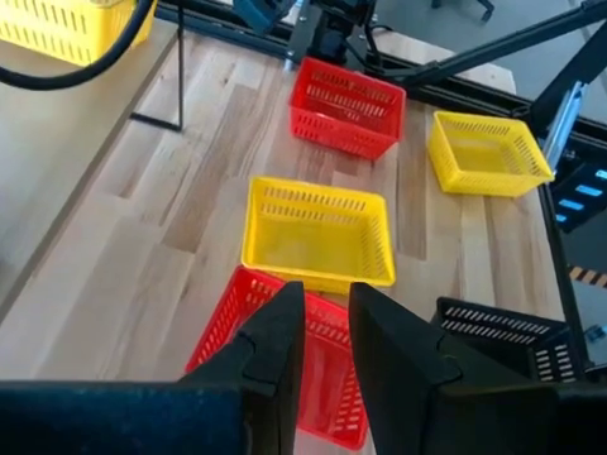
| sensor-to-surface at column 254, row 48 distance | 0.66m |
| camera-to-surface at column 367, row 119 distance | 0.62m |
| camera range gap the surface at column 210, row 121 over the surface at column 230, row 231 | 0.09m |
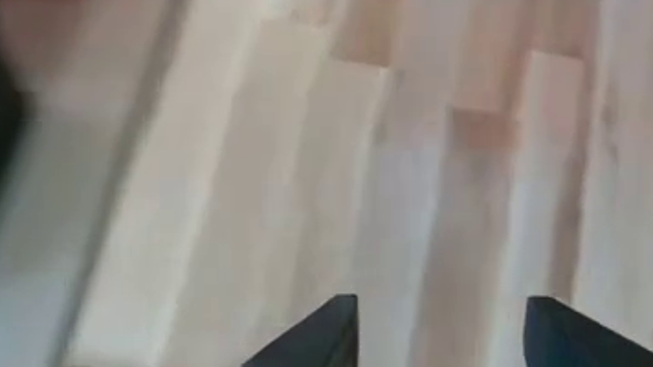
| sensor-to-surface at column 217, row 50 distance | 0.40m |
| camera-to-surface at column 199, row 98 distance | 0.39m |
